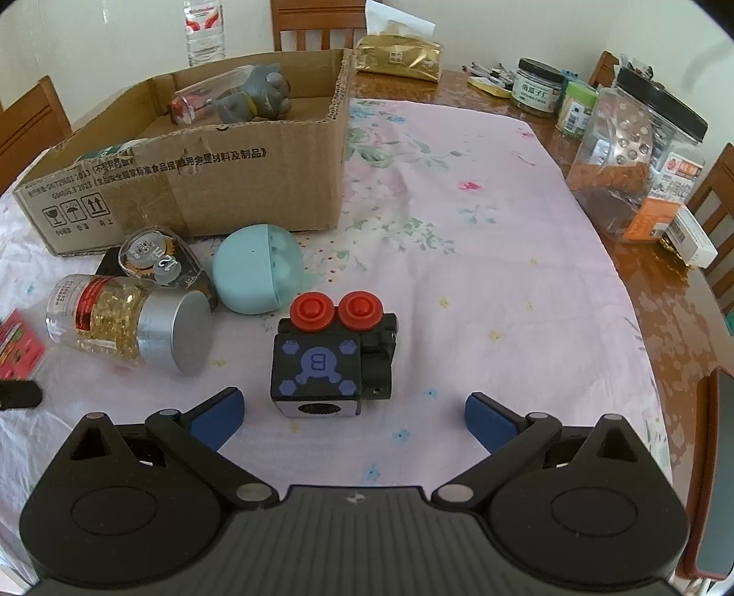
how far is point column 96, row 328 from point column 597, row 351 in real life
Somewhere around 26.7 cm.
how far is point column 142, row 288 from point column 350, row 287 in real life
Somewhere around 10.8 cm.
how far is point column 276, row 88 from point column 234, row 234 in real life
Somewhere around 16.8 cm.
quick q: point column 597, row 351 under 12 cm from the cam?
No
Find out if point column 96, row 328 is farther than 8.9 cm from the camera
Yes
